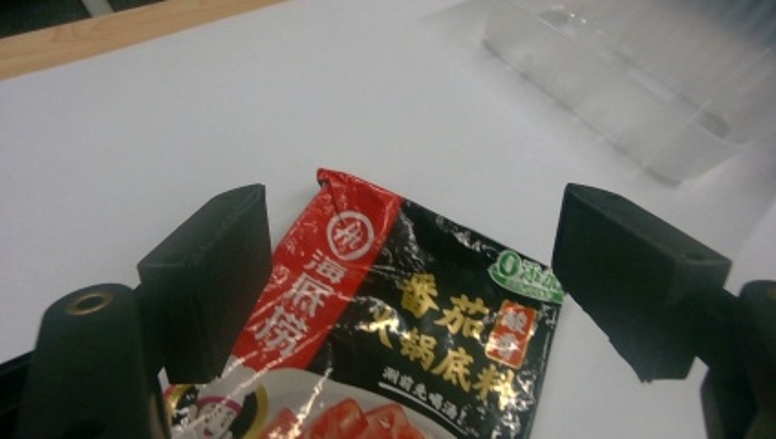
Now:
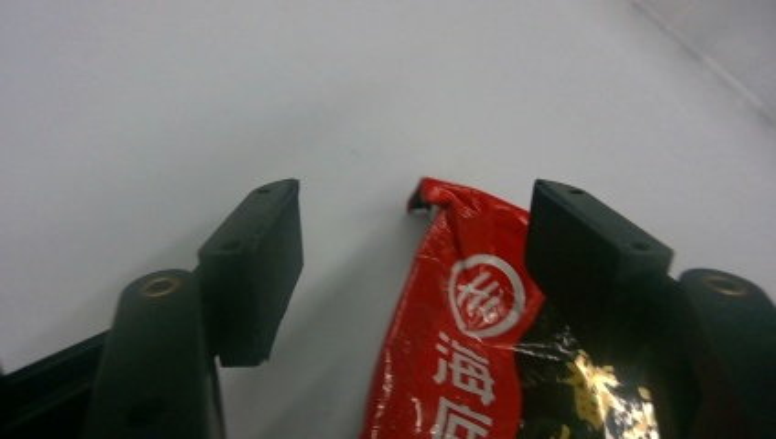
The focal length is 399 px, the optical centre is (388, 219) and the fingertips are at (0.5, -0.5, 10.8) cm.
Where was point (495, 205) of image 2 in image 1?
[357, 182]
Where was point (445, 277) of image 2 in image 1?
[326, 222]
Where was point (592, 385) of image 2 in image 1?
[420, 294]
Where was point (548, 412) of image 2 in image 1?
[377, 296]
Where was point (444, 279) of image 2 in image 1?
[325, 223]
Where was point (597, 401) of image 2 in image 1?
[421, 303]
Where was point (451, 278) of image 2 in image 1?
[330, 223]
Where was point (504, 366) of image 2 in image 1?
[356, 273]
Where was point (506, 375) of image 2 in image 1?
[354, 276]
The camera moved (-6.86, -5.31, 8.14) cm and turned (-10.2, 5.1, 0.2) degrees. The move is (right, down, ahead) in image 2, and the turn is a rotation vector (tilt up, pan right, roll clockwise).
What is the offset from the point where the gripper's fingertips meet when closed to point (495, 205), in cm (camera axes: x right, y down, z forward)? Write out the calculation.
In image 1: (357, 182)
Lens distortion: small
With the camera's turn undone = (357, 182) rotated by (10.2, -5.1, -0.2) degrees = (319, 108)
Disparity in x = 319 - 495 = -176 px
Pixels from centre = 319 - 388 = -69 px
Depth = (focal length * move right - pixels from centre * move ahead) / disparity = (399 * (-6.86) - (-69) * 8.14) / (-176) = (-2737.14 - (-561.66)) / (-176) = -2175.48 / (-176) = 12.4 cm
Right of the camera = (x - centre x) * depth / focal length = (495 - 388) * 12.4 / 399 = 3.3 cm
Down from the camera = (y - centre y) * depth / focal length = (205 - 219) * 12.4 / 399 = -0.4 cm
From the fingertips = (right, down, depth) - fingertips = (3.3, -0.4, 12.4) - (0.5, -0.5, 10.8) = (2.8, 0.1, 1.6) cm
Between the fingers? no
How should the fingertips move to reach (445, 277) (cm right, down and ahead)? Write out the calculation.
In image 1: (326, 222)
Lens distortion: small
With the camera's turn undone = (326, 222) rotated by (10.2, -5.1, -0.2) degrees = (288, 150)
Disparity in x = 288 - 445 = -157 px
Pixels from centre = 288 - 388 = -100 px
Depth = (focal length * move right - pixels from centre * move ahead) / disparity = (399 * (-6.86) - (-100) * 8.14) / (-157) = (-2737.14 - (-814)) / (-157) = -1923.14 / (-157) = 12.2 cm
Right of the camera = (x - centre x) * depth / focal length = (445 - 388) * 12.2 / 399 = 1.7 cm
Down from the camera = (y - centre y) * depth / focal length = (277 - 219) * 12.2 / 399 = 1.8 cm
From the fingertips = (right, down, depth) - fingertips = (1.7, 1.8, 12.2) - (0.5, -0.5, 10.8) = (1.2, 2.3, 1.4) cm
Between the fingers? no
